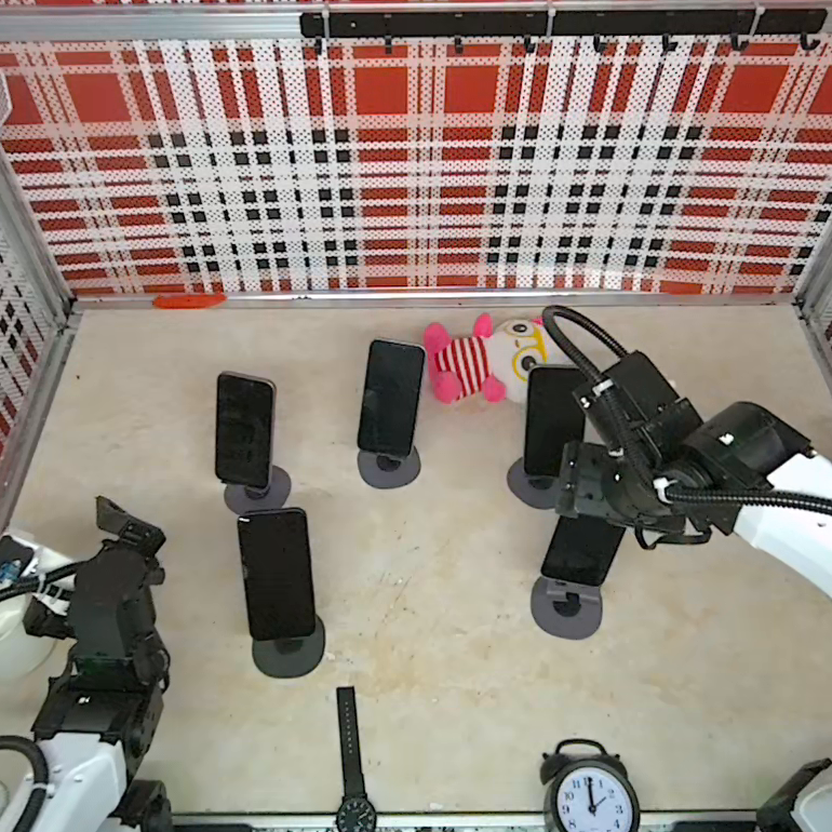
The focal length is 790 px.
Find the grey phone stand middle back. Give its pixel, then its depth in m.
(387, 471), 1.030 m
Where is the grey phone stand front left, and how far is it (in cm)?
(298, 655), 88.2 cm
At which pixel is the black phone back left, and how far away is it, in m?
(246, 402), 0.905 m
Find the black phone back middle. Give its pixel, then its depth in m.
(389, 414), 0.963 m
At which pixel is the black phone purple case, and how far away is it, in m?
(280, 594), 0.827 m
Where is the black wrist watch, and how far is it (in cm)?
(357, 820), 77.2 cm
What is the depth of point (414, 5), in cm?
91.2
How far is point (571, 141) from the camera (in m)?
1.08
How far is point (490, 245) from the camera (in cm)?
123.3
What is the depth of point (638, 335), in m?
1.20
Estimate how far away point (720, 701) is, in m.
0.85
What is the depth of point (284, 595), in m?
0.83
